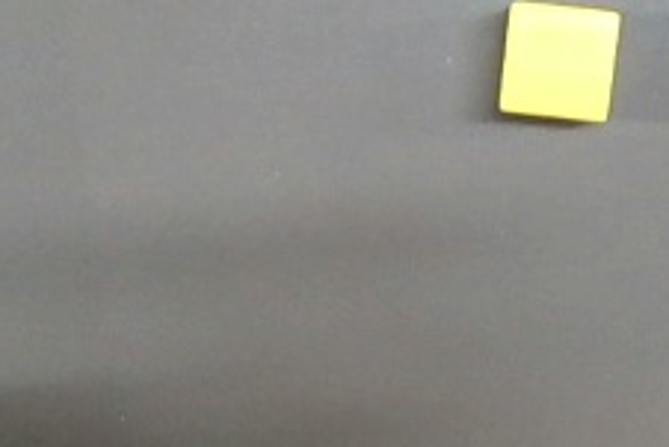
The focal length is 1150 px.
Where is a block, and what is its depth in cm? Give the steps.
Position in the image: (560, 63)
Edges: (501, 56), (613, 69)
Size in the image = √((613 − 501)² + (69 − 56)²) = 113 px
Physical size ≈ 5.1 cm
Depth = focal length × physical size / size in the image = 1150 × 5.1 / 113 = 51.9 cm
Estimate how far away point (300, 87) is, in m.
0.575
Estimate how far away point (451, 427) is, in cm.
61.9
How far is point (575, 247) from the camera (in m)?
0.592
